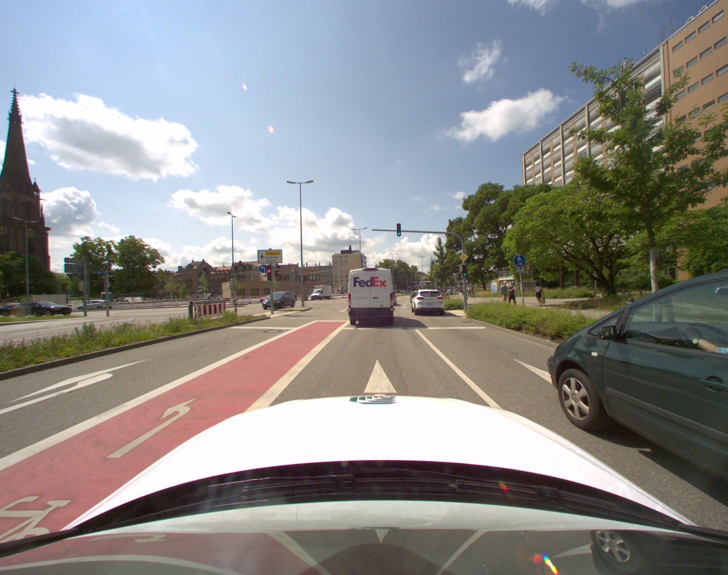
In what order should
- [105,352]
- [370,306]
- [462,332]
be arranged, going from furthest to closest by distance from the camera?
[370,306] → [462,332] → [105,352]

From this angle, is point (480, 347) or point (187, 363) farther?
point (480, 347)

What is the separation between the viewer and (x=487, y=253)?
158ft

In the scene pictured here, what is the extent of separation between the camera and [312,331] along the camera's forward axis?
10.9 m

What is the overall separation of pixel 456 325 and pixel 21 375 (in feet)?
39.9

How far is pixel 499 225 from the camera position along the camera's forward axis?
164 ft

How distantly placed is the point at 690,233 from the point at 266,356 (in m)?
18.8

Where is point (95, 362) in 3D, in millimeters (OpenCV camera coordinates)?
(-5862, 1611, 6252)

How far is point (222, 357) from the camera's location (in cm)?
662

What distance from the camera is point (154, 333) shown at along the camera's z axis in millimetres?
9551

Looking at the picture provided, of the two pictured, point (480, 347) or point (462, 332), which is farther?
point (462, 332)

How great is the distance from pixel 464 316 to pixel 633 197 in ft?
35.8

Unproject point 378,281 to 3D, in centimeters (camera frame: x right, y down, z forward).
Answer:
(60, -22, 1186)

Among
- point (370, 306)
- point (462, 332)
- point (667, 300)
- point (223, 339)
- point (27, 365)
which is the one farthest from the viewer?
point (370, 306)

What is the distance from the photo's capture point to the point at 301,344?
27.1ft

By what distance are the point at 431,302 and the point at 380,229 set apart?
235 inches

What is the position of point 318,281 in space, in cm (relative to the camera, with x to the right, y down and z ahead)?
(-1183, -144, 7322)

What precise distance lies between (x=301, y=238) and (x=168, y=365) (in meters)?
23.0

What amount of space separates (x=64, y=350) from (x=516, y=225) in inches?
779

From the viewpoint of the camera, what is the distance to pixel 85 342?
7400 mm

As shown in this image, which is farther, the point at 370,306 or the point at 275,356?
the point at 370,306

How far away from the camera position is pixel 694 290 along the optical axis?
2065 millimetres

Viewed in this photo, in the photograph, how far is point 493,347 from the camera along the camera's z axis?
7.17 meters
